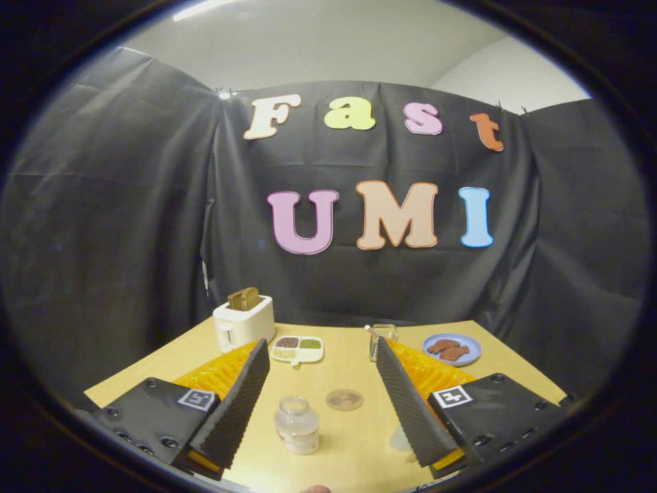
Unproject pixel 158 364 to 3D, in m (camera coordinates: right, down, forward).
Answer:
(-0.482, 0.373, 0.403)

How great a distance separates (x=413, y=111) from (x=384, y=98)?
0.516 feet

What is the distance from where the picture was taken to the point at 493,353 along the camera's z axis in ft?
1.652

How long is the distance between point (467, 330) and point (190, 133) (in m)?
1.528

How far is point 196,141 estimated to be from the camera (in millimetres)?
808

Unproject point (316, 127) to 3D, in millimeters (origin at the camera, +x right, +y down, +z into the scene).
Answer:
(-54, -612, 877)

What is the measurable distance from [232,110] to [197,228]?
0.738 m

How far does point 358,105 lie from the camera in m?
0.851

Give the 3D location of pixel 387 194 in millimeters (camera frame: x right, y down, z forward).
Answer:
(238, -241, 867)

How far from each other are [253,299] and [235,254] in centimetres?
39.2

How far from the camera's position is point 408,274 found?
875 millimetres

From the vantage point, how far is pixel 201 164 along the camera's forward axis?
86.5 cm

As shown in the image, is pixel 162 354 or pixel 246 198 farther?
pixel 246 198

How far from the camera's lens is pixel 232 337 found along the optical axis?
0.511 meters

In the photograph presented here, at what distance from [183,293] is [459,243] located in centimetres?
121.2

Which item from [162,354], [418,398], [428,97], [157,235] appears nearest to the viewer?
[418,398]

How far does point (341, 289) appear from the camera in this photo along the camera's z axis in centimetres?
90.0

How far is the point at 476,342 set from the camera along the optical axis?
558 millimetres

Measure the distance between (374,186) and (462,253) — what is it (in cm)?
50.2

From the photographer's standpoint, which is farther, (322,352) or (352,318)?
(352,318)

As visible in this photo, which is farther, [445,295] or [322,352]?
[445,295]

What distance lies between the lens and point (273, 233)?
3.003ft

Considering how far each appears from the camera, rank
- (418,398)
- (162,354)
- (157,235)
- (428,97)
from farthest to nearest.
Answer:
1. (428,97)
2. (157,235)
3. (162,354)
4. (418,398)
